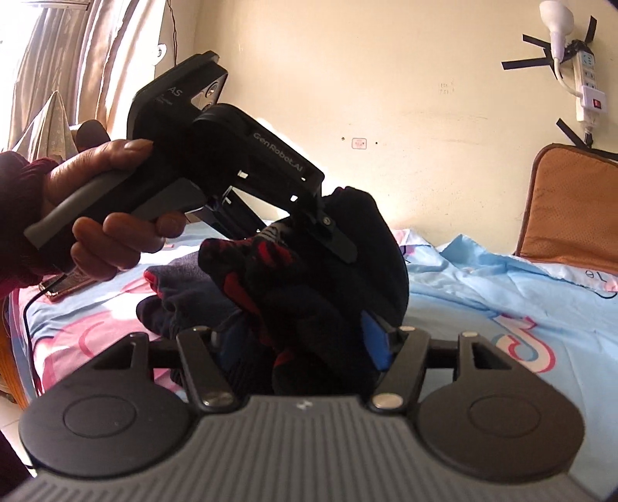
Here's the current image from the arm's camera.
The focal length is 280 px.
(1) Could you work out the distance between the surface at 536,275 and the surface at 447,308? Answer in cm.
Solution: 24.0 centimetres
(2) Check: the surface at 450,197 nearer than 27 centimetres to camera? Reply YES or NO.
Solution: NO
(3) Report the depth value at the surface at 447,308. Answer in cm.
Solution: 29.8 centimetres
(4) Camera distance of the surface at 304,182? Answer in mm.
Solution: 161 millimetres
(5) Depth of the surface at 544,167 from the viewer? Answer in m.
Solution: 0.380 metres
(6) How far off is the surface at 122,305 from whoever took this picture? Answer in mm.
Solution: 294 millimetres
